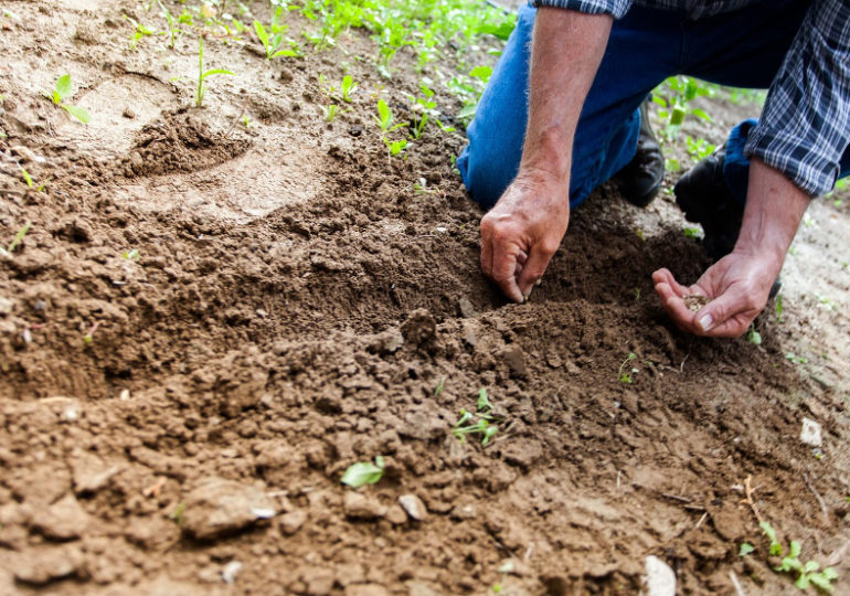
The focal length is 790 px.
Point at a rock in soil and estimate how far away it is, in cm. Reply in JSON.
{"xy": [223, 508], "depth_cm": 65.8}
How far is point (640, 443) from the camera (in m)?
0.824
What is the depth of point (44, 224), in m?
0.821
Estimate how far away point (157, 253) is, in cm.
84.4
